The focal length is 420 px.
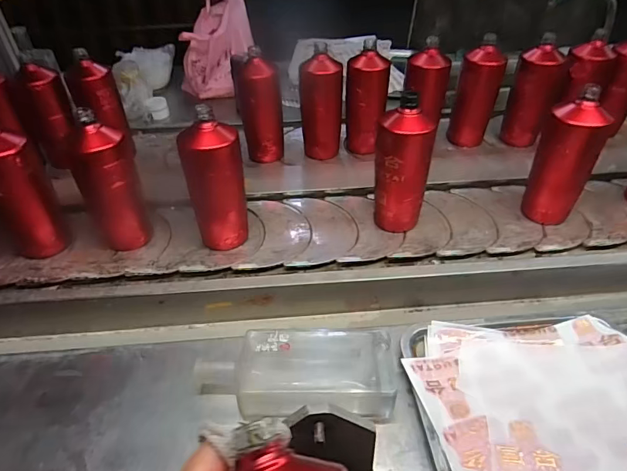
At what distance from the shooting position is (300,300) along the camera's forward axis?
59.3 centimetres

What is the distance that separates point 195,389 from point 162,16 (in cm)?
198.4

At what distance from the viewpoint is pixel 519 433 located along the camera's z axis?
1.453 feet

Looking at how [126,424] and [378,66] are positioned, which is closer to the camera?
[126,424]

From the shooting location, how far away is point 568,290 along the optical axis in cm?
64.5

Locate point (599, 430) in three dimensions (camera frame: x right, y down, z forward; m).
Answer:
(0.306, 0.208, 0.445)

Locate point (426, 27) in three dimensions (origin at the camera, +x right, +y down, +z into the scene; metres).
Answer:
(0.362, -0.663, 1.334)

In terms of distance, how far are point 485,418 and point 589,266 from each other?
33.6cm

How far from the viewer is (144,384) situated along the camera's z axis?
1.657ft

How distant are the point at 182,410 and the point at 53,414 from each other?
0.488ft

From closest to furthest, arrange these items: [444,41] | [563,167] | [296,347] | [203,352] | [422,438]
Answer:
[422,438], [296,347], [203,352], [563,167], [444,41]

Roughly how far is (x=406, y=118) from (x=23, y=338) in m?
0.63

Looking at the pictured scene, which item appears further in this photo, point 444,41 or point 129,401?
point 444,41

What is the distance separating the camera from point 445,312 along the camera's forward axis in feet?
2.08

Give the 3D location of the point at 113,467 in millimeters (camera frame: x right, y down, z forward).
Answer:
(-206, 239, 430)

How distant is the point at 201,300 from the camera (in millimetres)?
593

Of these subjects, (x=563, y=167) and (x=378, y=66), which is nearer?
(x=563, y=167)

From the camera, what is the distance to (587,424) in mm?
450

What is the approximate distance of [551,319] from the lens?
55.5 centimetres

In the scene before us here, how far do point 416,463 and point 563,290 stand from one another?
1.264ft

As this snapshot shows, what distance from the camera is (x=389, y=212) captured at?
2.163 ft

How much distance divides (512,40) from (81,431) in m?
1.58

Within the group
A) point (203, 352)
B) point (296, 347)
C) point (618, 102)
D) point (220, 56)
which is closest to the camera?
point (296, 347)
